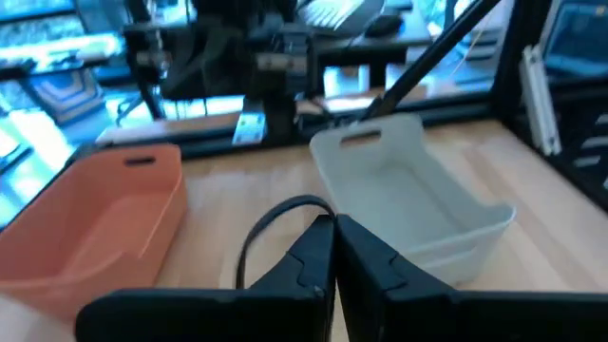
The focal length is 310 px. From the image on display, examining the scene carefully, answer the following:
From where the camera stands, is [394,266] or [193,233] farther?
[193,233]

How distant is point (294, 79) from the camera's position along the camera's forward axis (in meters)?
0.28

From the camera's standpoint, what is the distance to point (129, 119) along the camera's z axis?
8.944 ft

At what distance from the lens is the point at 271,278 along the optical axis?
61 mm

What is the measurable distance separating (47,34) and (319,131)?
10.693 feet

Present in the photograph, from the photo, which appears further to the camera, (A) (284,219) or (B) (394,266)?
(A) (284,219)

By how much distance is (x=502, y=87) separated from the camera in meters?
0.47

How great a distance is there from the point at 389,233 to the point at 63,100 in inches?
133.34

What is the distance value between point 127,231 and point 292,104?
11.32 inches

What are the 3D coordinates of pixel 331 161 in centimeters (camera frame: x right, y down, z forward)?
(3.1, -1.7, 39.3)

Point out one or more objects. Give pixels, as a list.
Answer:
- black rubber band (268, 231)

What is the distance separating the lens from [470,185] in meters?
0.38

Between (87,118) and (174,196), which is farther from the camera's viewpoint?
(87,118)

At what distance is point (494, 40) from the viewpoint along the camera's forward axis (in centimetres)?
235.6

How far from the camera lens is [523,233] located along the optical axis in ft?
1.04

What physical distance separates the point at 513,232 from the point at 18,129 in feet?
12.81

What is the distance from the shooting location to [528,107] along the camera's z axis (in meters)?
0.44

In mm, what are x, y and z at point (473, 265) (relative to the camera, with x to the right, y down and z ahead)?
(152, 83, 278)
